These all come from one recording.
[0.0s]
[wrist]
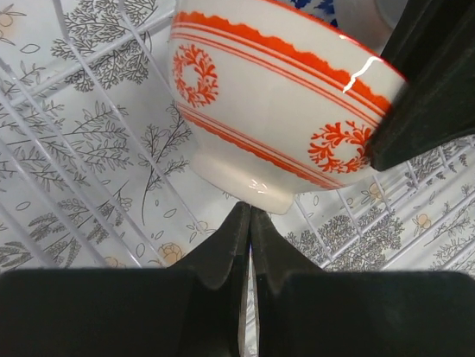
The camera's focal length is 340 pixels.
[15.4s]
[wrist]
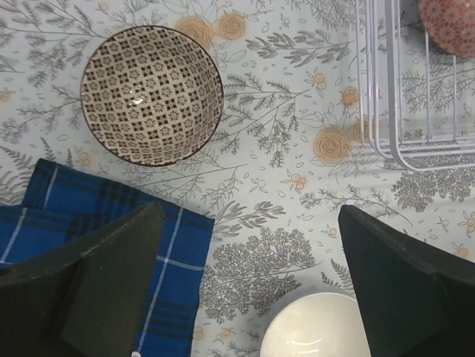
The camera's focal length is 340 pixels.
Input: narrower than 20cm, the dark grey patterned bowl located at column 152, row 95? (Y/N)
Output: Y.
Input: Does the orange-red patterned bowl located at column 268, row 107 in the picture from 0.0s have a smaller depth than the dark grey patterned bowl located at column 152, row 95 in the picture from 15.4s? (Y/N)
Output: Y.
